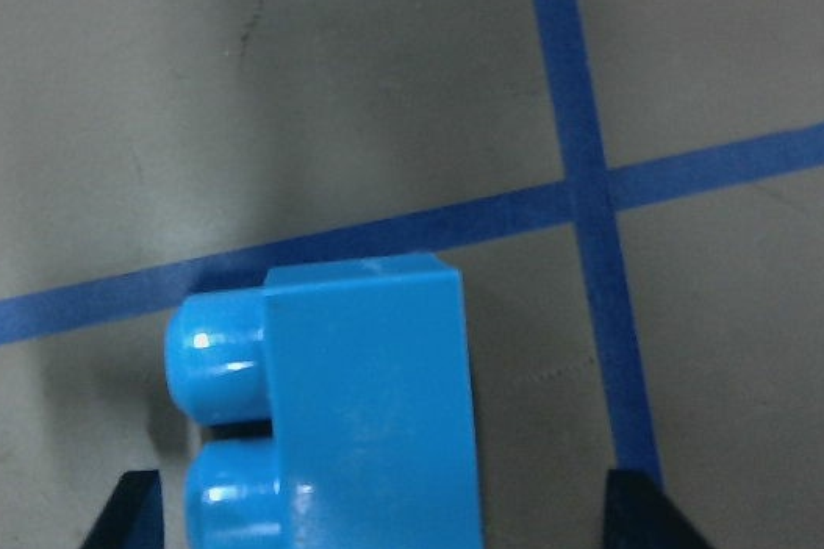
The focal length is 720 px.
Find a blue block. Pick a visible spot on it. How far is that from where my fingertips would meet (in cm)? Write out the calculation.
Where the fingertips would meet: at (388, 482), depth ≈ 16.0 cm
Blue block: at (344, 352), depth ≈ 13.5 cm
Forward = object depth - fingertip depth = 13.5 - 16.0 = -2.5 cm
Right of the fingertips ≈ -1.0 cm
Down from the fingertips ≈ -3.3 cm
Total distance = √(forward² + right² + down²) = √((-2.5)² + (-1.0)² + (-3.3)²) = 4.3 cm
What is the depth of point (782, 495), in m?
0.17
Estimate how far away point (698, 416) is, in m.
0.17
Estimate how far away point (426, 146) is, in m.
0.17
